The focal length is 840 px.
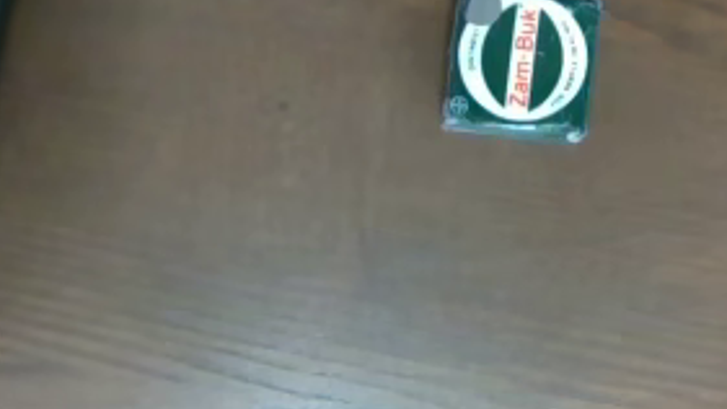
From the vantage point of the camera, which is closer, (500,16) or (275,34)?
(500,16)

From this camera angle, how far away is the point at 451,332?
0.374m

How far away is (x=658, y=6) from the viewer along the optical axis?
1.234 ft

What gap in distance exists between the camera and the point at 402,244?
0.378m

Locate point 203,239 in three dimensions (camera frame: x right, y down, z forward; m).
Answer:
(-0.068, 0.015, 0.385)

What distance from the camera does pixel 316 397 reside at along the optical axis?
14.85 inches

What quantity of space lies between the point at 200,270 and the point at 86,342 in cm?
5.7

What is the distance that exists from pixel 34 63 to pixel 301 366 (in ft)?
0.580

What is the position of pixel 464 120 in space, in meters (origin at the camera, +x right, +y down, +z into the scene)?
(0.044, -0.036, 0.357)

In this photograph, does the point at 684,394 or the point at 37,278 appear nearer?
the point at 684,394

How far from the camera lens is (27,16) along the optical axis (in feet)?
1.301

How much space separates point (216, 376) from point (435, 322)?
0.322 ft

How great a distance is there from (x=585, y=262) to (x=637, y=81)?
8.7 centimetres

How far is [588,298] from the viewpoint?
370 mm

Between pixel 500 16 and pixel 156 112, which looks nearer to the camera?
pixel 500 16

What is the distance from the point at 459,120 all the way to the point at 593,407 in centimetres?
14.2

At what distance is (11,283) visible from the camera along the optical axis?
1.279ft

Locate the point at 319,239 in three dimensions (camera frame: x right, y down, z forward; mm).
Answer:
(-18, 15, 381)

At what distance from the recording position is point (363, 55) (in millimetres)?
385

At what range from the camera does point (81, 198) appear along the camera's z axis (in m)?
0.390

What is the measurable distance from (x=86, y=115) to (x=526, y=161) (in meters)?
0.195
